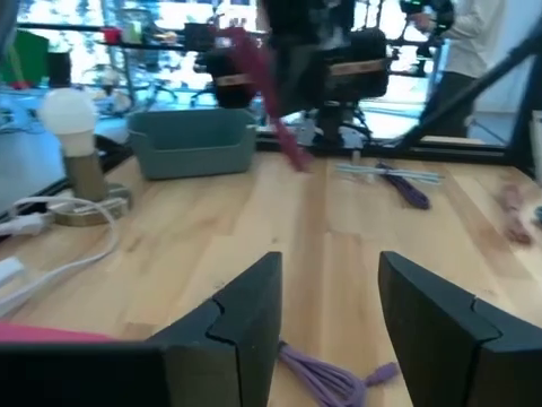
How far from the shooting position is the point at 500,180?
61.1 cm

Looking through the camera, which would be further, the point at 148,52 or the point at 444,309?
the point at 148,52

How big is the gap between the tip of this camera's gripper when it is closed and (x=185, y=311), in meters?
0.255

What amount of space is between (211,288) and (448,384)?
31.3cm

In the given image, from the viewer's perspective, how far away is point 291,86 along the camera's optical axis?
0.344 meters

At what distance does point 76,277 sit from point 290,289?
0.214 metres

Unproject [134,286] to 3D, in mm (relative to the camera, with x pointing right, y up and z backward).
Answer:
(-131, -81, -364)

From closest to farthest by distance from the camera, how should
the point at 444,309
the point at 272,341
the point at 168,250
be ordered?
the point at 444,309 < the point at 272,341 < the point at 168,250

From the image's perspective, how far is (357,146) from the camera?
2.283 ft

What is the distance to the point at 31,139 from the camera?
3.686m

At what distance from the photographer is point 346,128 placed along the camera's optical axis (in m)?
0.722

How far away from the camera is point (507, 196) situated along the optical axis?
0.523 meters

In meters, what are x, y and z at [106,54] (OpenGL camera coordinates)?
(-1.794, 1.629, -4.146)

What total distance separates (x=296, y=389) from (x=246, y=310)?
0.223 m

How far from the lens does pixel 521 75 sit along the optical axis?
610 millimetres

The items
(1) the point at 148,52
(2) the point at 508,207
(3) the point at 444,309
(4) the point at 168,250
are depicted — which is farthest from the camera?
(1) the point at 148,52

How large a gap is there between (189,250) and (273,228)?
0.352ft

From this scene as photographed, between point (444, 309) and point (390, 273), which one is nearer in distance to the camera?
point (444, 309)

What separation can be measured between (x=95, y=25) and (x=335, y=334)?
4.721m

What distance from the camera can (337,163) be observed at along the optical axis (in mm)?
673

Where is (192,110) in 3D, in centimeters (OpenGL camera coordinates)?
(-14.2, 17.1, -68.3)

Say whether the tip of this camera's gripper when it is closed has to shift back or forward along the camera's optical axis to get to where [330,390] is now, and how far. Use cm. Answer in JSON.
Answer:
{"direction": "forward", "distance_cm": 14.5}

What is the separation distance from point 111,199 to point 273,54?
0.949 feet

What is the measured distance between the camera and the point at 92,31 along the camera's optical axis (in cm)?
411.6

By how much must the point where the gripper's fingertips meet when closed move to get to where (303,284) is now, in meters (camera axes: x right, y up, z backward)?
(0.014, -0.061, -0.256)

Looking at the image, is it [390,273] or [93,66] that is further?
[93,66]

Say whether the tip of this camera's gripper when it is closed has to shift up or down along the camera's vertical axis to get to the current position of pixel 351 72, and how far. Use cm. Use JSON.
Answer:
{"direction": "up", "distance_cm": 14.9}
